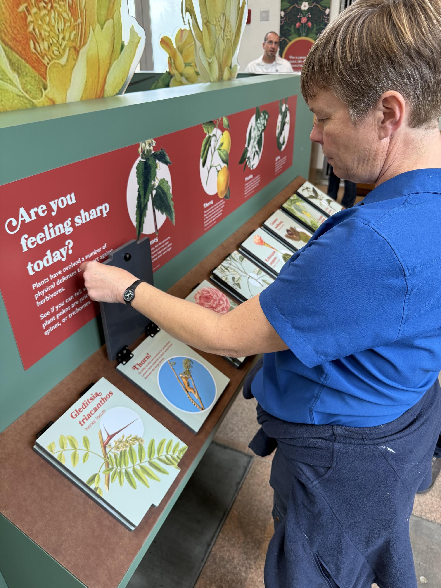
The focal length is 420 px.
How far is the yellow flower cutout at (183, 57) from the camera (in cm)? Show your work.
Edges: (180, 28), (191, 84)
Real size ≈ 23.4 cm
Size in pixels = √((191 − 180)² + (84 − 28)²) = 57 px
Depth = focal length × real size / size in pixels = 420 × 23.4 / 57 = 172.4 cm
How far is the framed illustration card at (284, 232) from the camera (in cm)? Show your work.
Edges: (270, 216), (305, 243)
Real size ≈ 22.6 cm
Size in pixels = √((305 − 270)² + (243 − 216)²) = 44 px
Depth = focal length × real size / size in pixels = 420 × 22.6 / 44 = 215.7 cm
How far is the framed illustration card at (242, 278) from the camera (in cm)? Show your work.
Edges: (223, 261), (261, 292)
Real size ≈ 19.7 cm
Size in pixels = √((261 − 223)² + (292 − 261)²) = 49 px
Depth = focal length × real size / size in pixels = 420 × 19.7 / 49 = 168.9 cm
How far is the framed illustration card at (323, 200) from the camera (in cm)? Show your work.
Edges: (301, 186), (337, 212)
Real size ≈ 27.2 cm
Size in pixels = √((337 − 301)² + (212 − 186)²) = 44 px
Depth = focal length × real size / size in pixels = 420 × 27.2 / 44 = 259.6 cm
